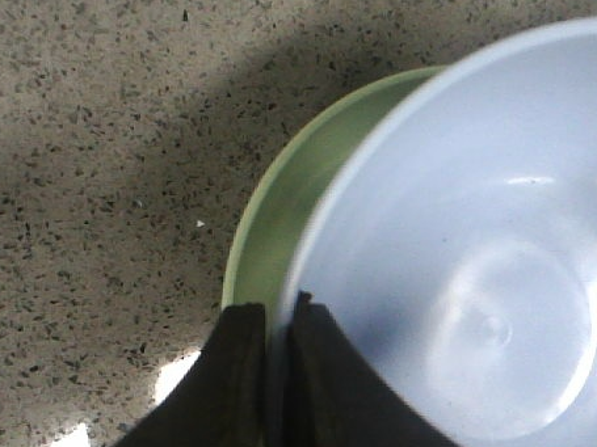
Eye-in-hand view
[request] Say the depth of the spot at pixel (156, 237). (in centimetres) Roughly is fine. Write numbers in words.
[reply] twenty-one centimetres
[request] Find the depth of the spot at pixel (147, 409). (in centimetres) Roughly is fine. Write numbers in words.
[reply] twenty-one centimetres
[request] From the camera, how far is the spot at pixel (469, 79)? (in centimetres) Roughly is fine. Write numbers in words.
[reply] twelve centimetres
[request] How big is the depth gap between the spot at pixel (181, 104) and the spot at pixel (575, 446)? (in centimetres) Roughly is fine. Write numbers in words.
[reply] four centimetres
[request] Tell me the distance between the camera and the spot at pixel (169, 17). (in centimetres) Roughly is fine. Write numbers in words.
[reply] twenty-one centimetres
